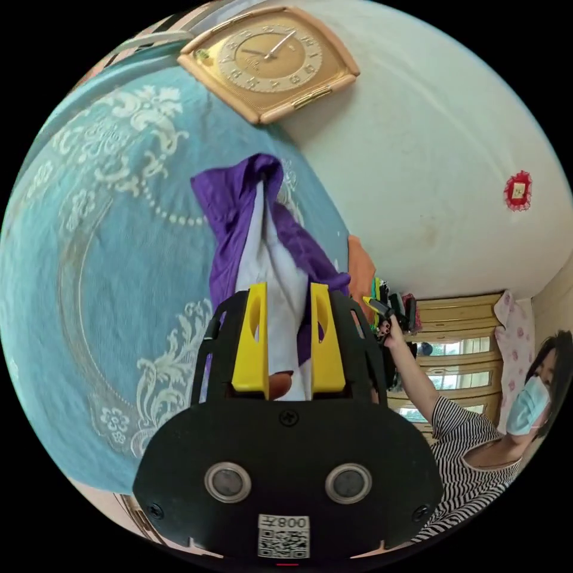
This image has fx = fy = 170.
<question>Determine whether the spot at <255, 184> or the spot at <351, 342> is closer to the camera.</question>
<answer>the spot at <351, 342></answer>
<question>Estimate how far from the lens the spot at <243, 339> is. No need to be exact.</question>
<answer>8 cm</answer>
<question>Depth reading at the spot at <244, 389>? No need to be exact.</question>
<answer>6 cm</answer>
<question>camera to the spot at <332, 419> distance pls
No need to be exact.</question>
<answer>5 cm</answer>
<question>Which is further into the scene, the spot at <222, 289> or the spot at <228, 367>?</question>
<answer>the spot at <222, 289></answer>
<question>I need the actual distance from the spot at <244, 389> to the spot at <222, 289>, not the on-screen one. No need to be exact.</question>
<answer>18 cm</answer>
